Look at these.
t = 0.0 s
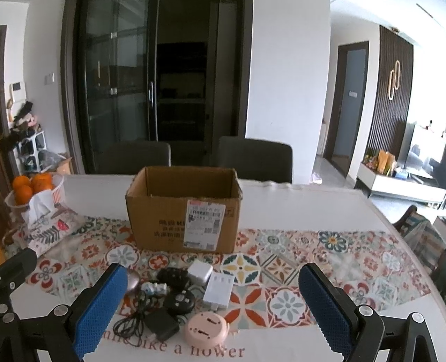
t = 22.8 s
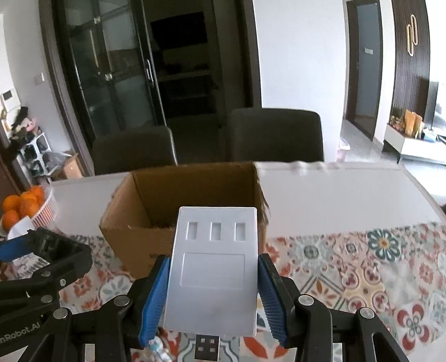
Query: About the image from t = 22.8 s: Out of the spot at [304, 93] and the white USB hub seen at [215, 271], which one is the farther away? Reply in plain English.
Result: In terms of distance to the camera, between the spot at [304, 93] and the white USB hub seen at [215, 271] the larger belongs to the spot at [304, 93].
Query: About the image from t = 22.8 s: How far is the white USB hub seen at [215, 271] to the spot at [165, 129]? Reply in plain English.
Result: Straight-line distance, the white USB hub seen at [215, 271] to the spot at [165, 129]: 68.1 cm.
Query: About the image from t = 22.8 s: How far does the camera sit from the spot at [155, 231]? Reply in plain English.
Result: Relative to the camera, the spot at [155, 231] sits at a depth of 25.8 cm.
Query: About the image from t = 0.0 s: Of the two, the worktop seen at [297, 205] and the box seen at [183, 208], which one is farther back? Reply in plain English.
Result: Depth comparison of the worktop seen at [297, 205] and the box seen at [183, 208]: the farther is the worktop.
